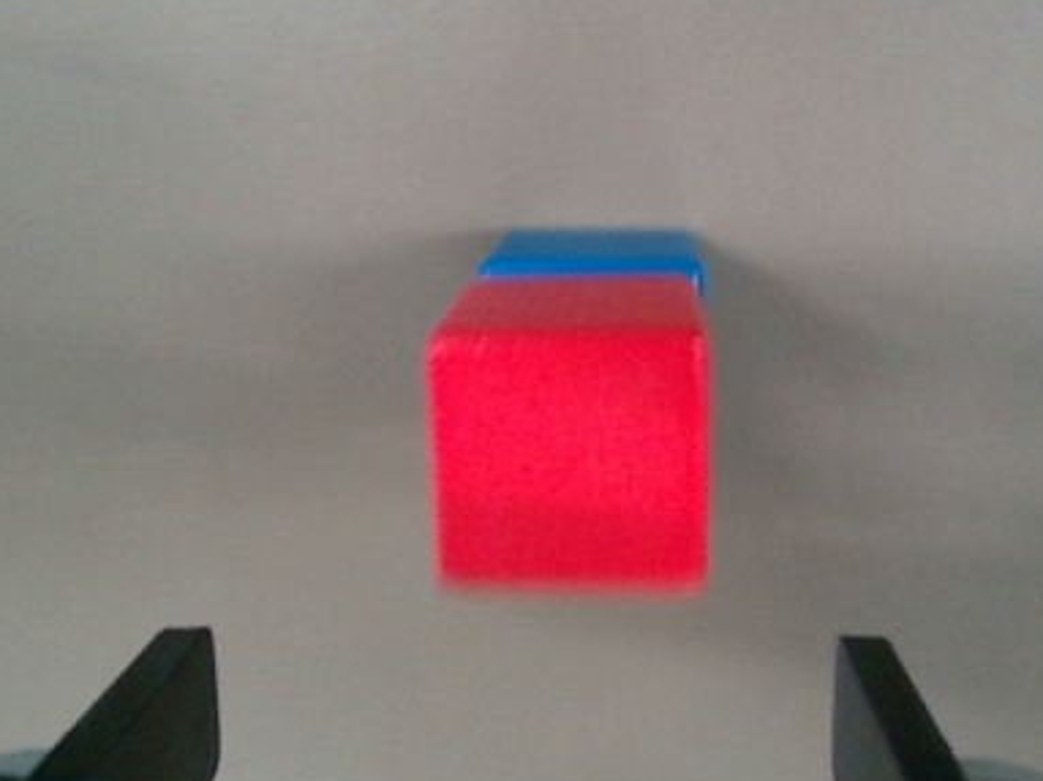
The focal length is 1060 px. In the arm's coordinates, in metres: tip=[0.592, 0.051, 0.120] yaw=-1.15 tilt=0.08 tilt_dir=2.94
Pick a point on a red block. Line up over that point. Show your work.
Red block: pixel (567, 447)
Going straight down, the gripper lands at: (551, 582)
Error right in the image ≈ 0.004 m
Error up in the image ≈ 0.026 m
Image right, in the arm's axes = (cos(yaw), sin(yaw)) = (cos(-1.15), sin(-1.15)) = (0.408, -0.913)
Image up, in the arm's axes = (-sin(yaw), cos(yaw)) = (0.913, 0.408)
Move = error right × image right + error up × image up = 0.004 × (0.408, -0.913) + 0.026 × (0.913, 0.408) = (0.025, 0.007) m
Target = tip + move = (0.592, 0.051) + (0.025, 0.007) = (0.617, 0.058) m
Length of the move = √(0.025² + 0.007²) = 0.026 m
Lined up before moving (within 0.02 m)? 0.026 ≥ 0.02, so no
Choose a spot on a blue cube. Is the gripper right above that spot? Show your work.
Blue cube: pixel (592, 257)
Going straight down, the gripper lands at: (551, 582)
Error right in the image ≈ 0.005 m
Error up in the image ≈ 0.048 m
Image right, in the arm's axes = (cos(yaw), sin(yaw)) = (cos(-1.15), sin(-1.15)) = (0.408, -0.913)
Image up, in the arm's axes = (-sin(yaw), cos(yaw)) = (0.913, 0.408)
Move = error right × image right + error up × image up = 0.005 × (0.408, -0.913) + 0.048 × (0.913, 0.408) = (0.046, 0.015) m
Target = tip + move = (0.592, 0.051) + (0.046, 0.015) = (0.638, 0.066) m
Length of the move = √(0.046² + 0.015²) = 0.048 m
Lined up (within 0.02 m)? 0.048 ≥ 0.02, so no
